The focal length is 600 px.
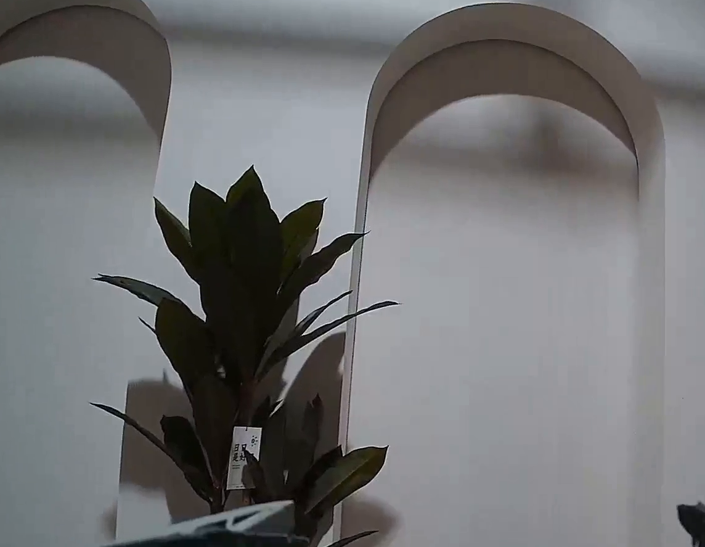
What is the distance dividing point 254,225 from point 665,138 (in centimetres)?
109.4

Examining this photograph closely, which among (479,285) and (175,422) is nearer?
(175,422)

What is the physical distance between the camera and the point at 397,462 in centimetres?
156.3

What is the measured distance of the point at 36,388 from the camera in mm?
1652

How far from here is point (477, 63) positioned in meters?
1.788

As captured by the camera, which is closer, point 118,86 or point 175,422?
point 175,422

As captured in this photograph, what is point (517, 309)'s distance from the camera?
5.322ft

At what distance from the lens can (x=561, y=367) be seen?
5.178 ft

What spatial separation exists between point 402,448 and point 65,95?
1374mm

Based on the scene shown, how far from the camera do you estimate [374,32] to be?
1.609m

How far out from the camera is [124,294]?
168.6cm

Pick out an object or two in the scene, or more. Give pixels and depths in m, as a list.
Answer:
- tall plant (242,368): 1.260 m

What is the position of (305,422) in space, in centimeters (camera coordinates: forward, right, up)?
(137.6, -11.7, -33.0)

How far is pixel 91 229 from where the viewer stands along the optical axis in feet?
5.694

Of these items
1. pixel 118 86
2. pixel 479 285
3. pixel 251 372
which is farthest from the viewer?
pixel 118 86

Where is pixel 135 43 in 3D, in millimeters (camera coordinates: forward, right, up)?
(1856, -636, 664)

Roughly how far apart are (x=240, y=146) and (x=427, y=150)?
51.1cm

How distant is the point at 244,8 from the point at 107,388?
103.6cm
